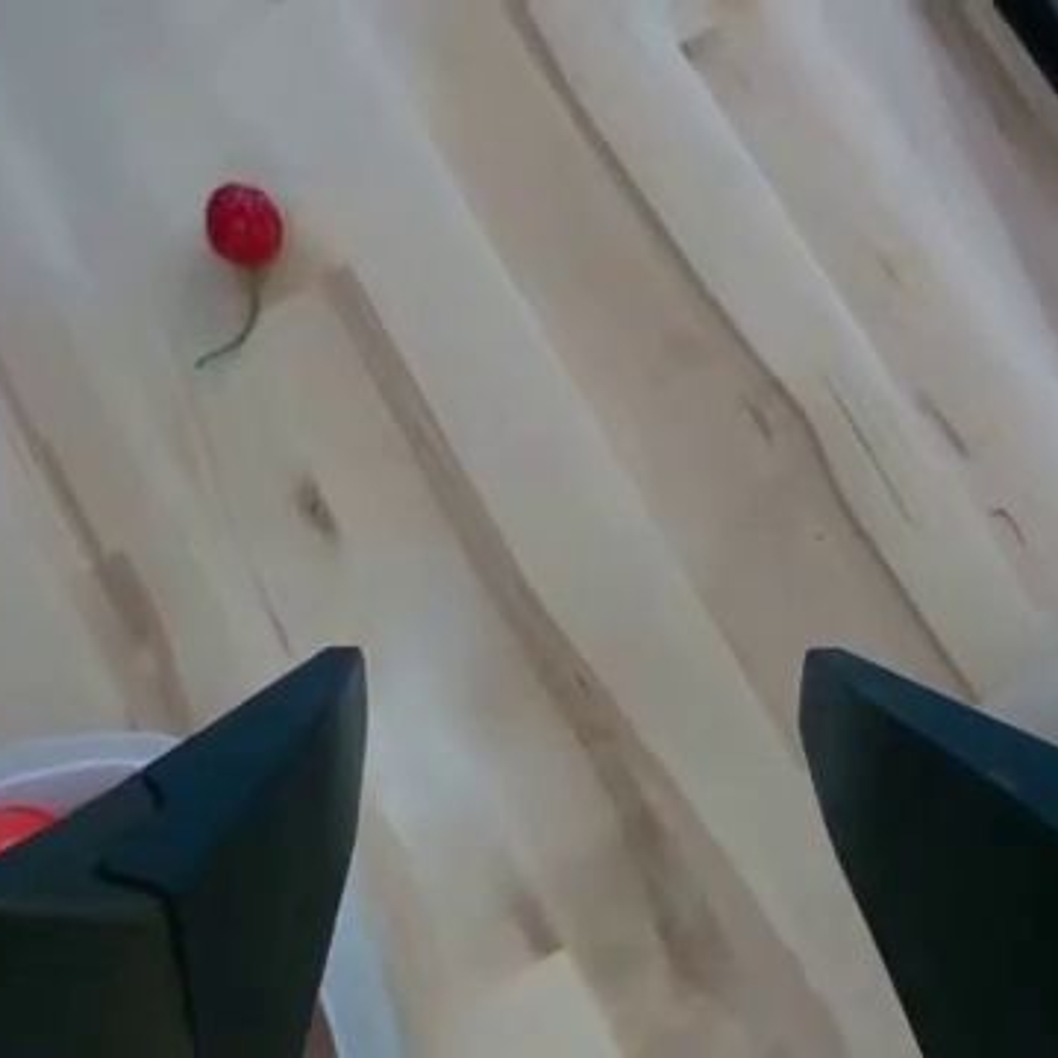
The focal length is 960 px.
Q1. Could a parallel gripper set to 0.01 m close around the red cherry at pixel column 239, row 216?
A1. no

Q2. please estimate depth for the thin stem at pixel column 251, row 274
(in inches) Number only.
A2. 12.8

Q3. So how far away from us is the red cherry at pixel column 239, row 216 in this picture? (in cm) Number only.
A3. 30.4

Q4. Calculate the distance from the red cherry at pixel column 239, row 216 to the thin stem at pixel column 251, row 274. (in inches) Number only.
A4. 1.0

